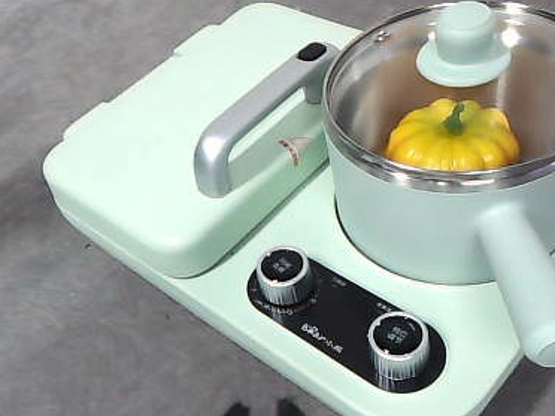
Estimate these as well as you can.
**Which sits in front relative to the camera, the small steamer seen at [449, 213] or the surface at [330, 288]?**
the small steamer seen at [449, 213]

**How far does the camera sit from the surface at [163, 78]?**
roughly 54.3 centimeters

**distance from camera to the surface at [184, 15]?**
roughly 78.0 centimeters

